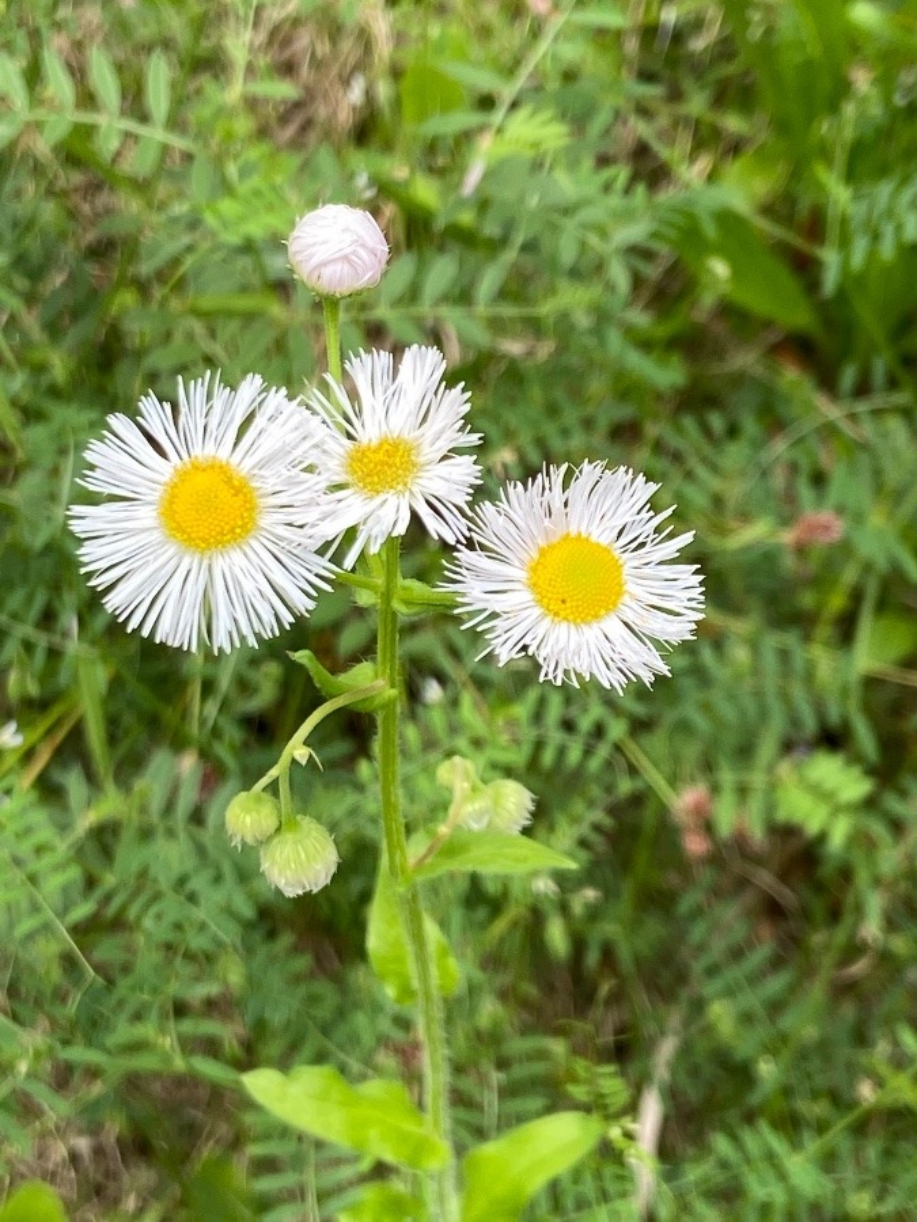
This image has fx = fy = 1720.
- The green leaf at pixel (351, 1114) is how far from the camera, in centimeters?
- It's 16.4 cm away.
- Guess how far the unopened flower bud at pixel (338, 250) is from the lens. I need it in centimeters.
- Close to 14.0 cm.
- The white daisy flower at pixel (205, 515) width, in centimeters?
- Looks like 2.2 cm.
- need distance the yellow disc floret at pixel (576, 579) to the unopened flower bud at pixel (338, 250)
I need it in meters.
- Approximately 0.035 m.
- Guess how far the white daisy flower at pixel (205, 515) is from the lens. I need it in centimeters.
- 14.7 cm or so.
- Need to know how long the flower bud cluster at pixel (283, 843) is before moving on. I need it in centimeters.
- I make the flower bud cluster at pixel (283, 843) about 1.1 cm.
